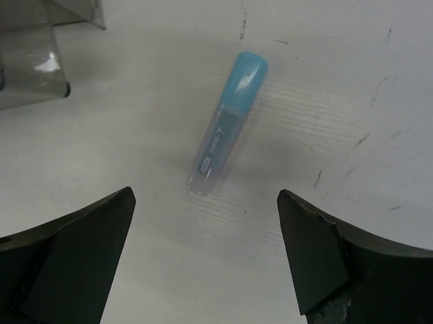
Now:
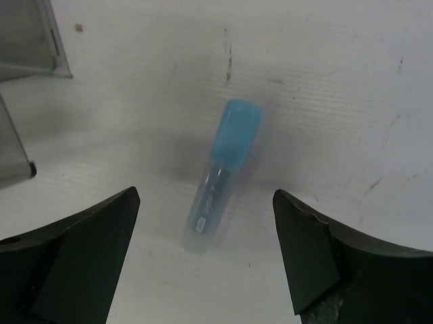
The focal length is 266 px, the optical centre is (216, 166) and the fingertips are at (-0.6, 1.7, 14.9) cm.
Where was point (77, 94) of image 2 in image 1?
[108, 44]
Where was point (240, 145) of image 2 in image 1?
[247, 91]
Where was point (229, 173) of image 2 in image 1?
[236, 117]
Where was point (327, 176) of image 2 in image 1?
[321, 129]
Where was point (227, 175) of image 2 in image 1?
[234, 119]
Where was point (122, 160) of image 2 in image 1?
[141, 106]
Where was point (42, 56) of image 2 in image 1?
[84, 5]
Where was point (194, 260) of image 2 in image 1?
[197, 200]
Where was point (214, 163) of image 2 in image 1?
[223, 107]
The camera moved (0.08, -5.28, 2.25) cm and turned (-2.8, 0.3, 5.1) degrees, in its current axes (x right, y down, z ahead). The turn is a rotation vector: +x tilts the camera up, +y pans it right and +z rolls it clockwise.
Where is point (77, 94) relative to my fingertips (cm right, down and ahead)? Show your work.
In image 1: (108, 44)
Lens distortion: small
Without the rotation = (108, 44) rotated by (2.8, -0.3, -5.1) degrees = (93, 38)
Shift in y = 38 - 94 = -56 px
Pixels from centre = 38 - 166 = -128 px
Depth = (focal length * move down - pixels from centre * move ahead) / shift = (266 * (-5.28) - (-128) * 2.25) / (-56) = (-1404.48 - (-288)) / (-56) = -1116.48 / (-56) = 19.9 cm
Right of the camera: about -10.6 cm
Down from the camera: about -5.4 cm
Offset = (right, down, depth) - fingertips = (-10.6, -5.4, 19.9) - (-0.6, 1.7, 14.9) = (-10.0, -7.1, 5.0) cm
Between the fingers? no
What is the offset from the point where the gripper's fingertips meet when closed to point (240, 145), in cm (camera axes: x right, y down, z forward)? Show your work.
In image 1: (247, 91)
Lens distortion: small
Without the rotation = (247, 91) rotated by (2.8, -0.3, -5.1) degrees = (239, 74)
Shift in y = 74 - 145 = -71 px
Pixels from centre = 74 - 166 = -92 px
Depth = (focal length * move down - pixels from centre * move ahead) / shift = (266 * (-5.28) - (-92) * 2.25) / (-71) = (-1404.48 - (-207)) / (-71) = -1197.48 / (-71) = 16.9 cm
Right of the camera = (x - centre x) * depth / focal length = (240 - 216) * 16.9 / 266 = 1.5 cm
Down from the camera = (y - centre y) * depth / focal length = (145 - 166) * 16.9 / 266 = -1.3 cm
Offset = (right, down, depth) - fingertips = (1.5, -1.3, 16.9) - (-0.6, 1.7, 14.9) = (2.1, -3.0, 2.0) cm
Between the fingers? no
